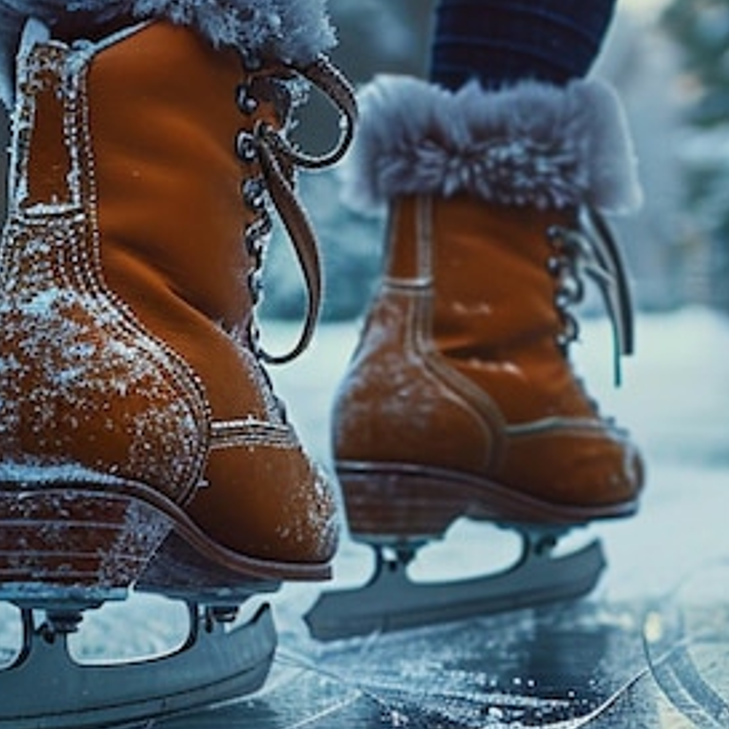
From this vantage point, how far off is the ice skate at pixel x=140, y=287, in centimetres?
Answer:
86 cm
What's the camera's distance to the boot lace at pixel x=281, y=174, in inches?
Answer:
36 in
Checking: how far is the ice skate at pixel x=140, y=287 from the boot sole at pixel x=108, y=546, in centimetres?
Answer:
9 cm
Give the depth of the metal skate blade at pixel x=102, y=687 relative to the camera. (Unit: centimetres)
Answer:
87 cm
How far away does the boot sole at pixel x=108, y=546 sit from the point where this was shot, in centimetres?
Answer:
84 cm
